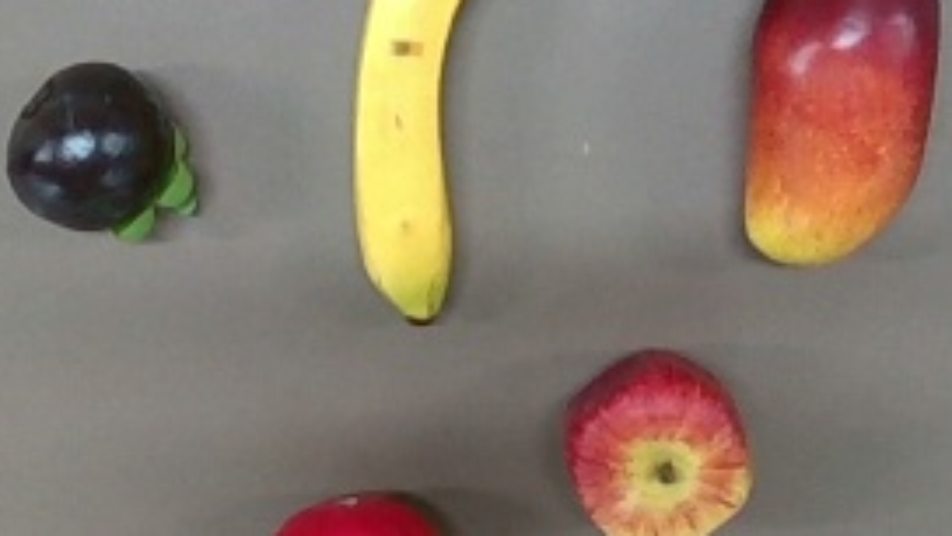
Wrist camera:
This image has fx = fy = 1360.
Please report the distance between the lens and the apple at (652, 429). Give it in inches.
Around 18.7 inches.

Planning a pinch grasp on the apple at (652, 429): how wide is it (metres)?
Around 0.064 metres.

